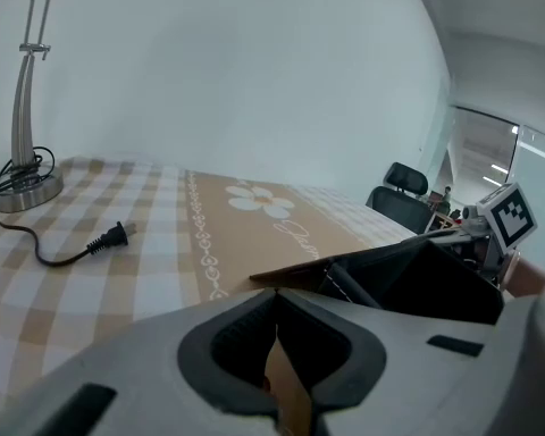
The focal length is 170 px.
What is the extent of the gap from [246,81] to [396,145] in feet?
3.53

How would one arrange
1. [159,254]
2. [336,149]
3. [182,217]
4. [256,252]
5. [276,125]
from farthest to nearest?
[336,149], [276,125], [182,217], [256,252], [159,254]

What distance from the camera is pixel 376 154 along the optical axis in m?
0.86

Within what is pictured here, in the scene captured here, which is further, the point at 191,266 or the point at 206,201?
the point at 206,201

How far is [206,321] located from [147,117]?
19.04 inches

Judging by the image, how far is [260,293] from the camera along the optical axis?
100 mm

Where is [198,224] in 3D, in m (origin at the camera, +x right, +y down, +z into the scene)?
(-0.114, 0.010, 0.251)

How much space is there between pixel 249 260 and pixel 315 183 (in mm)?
590

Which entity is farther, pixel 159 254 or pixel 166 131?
pixel 166 131

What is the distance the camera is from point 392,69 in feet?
2.01

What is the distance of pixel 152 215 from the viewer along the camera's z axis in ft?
0.77

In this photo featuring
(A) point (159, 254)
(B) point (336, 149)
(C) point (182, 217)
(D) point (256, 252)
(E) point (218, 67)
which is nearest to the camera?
(A) point (159, 254)

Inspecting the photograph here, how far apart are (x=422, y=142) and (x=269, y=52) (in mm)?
1646

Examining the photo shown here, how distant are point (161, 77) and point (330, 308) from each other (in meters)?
0.53

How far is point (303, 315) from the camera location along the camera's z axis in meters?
0.08

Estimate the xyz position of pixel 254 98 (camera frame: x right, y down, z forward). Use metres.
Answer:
(-0.052, -0.350, 0.431)

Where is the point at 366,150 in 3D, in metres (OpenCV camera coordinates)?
(0.498, -0.354, 0.797)

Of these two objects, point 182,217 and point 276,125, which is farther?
point 276,125

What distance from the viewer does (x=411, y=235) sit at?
0.49 meters

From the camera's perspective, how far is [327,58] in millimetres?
451

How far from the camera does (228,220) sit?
0.938ft

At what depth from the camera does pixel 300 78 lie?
0.46 m

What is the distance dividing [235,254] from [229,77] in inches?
18.06
